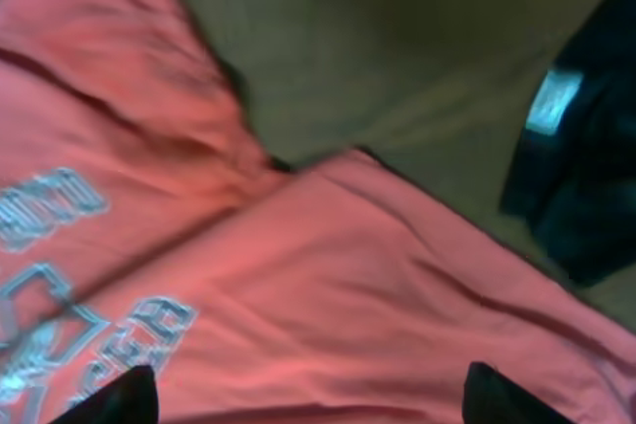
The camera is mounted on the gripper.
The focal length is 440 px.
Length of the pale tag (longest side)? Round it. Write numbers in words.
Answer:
five centimetres
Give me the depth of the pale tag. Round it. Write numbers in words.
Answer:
thirty-one centimetres
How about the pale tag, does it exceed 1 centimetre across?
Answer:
yes
